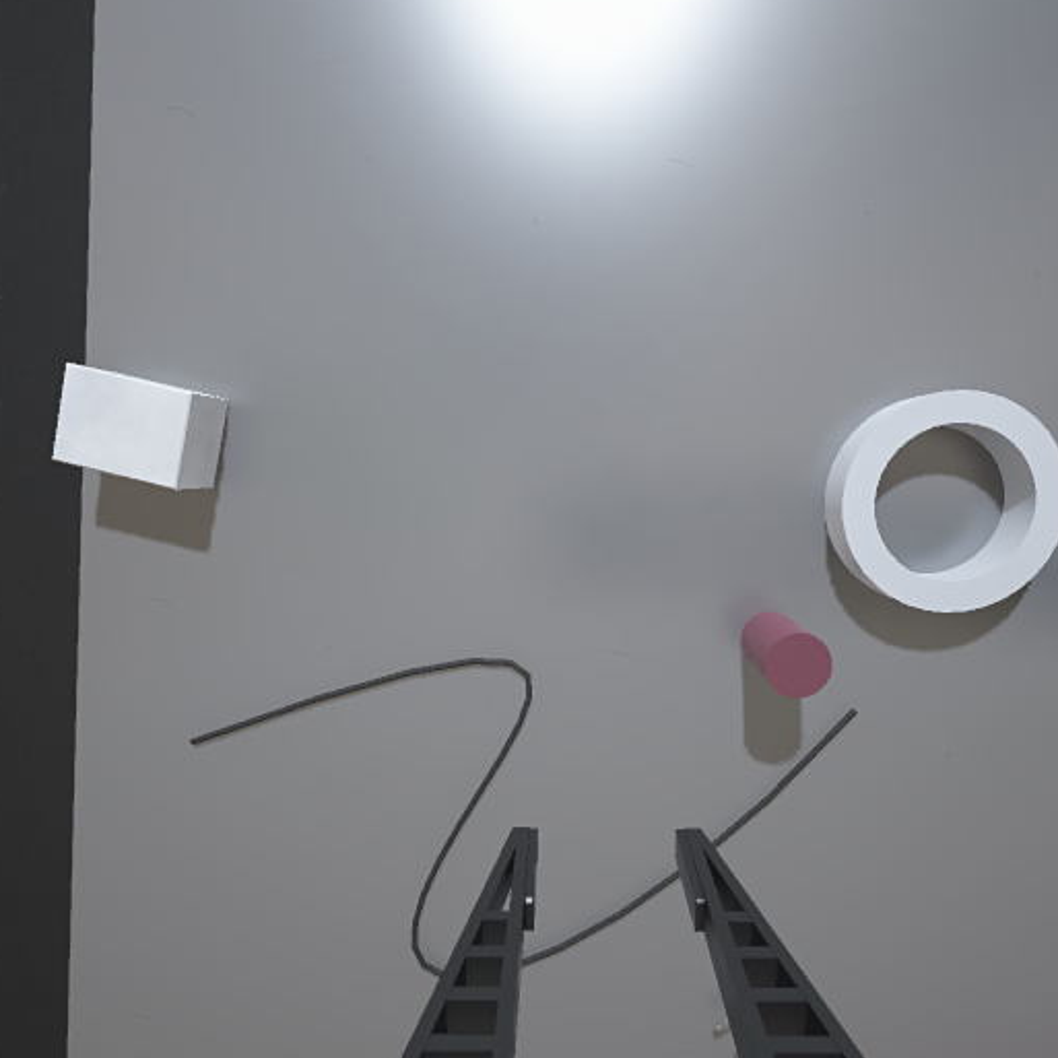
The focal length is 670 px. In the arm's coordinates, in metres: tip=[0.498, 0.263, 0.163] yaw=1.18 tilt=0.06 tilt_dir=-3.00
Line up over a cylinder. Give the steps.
Cylinder: at (786, 654)
Spot straight below the gripper: (591, 616)
Offset right in the image ≈ 0.088 m
Offset up in the image ≈ -0.007 m
Image right, in the arm's axes = (cos(yaw), sin(yaw)) = (cos(1.18), sin(1.18)) = (0.381, 0.925)
Image up, in the arm's axes = (-sin(yaw), cos(yaw)) = (-0.925, 0.381)
Move = offset right × image right + offset up × image up = 0.088 × (0.381, 0.925) + (-0.007) × (-0.925, 0.381) = (0.040, 0.079) m
Goal = tip + move = (0.498, 0.263) + (0.040, 0.079) = (0.538, 0.342) m
Distance to move = √(0.040² + 0.079²) = 0.089 m
Lined up already (within 0.02 m)? 0.089 ≥ 0.02, so no
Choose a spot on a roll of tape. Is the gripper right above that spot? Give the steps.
Roll of tape: at (1017, 524)
Spot straight below the gripper: (591, 616)
Offset right in the image ≈ 0.208 m
Offset up in the image ≈ 0.051 m
Image right, in the arm's axes = (cos(yaw), sin(yaw)) = (cos(1.18), sin(1.18)) = (0.381, 0.925)
Image up, in the arm's axes = (-sin(yaw), cos(yaw)) = (-0.925, 0.381)
Move = offset right × image right + offset up × image up = 0.208 × (0.381, 0.925) + 0.051 × (-0.925, 0.381) = (0.032, 0.212) m
Goal = tip + move = (0.498, 0.263) + (0.032, 0.212) = (0.530, 0.475) m
Distance to move = √(0.032² + 0.212²) = 0.214 m
Lined up (within 0.02 m)? 0.214 ≥ 0.02, so no
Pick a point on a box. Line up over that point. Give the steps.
Box: at (139, 427)
Spot straight below the gripper: (591, 616)
Offset right in the image ≈ -0.215 m
Offset up in the image ≈ 0.097 m
Image right, in the arm's axes = (cos(yaw), sin(yaw)) = (cos(1.18), sin(1.18)) = (0.381, 0.925)
Image up, in the arm's axes = (-sin(yaw), cos(yaw)) = (-0.925, 0.381)
Move = offset right × image right + offset up × image up = -0.215 × (0.381, 0.925) + 0.097 × (-0.925, 0.381) = (-0.172, -0.162) m
Goal = tip + move = (0.498, 0.263) + (-0.172, -0.162) = (0.326, 0.101) m
Distance to move = √((-0.172)² + (-0.162)²) = 0.236 m
Lined up already (within 0.02 m)? 0.236 ≥ 0.02, so no
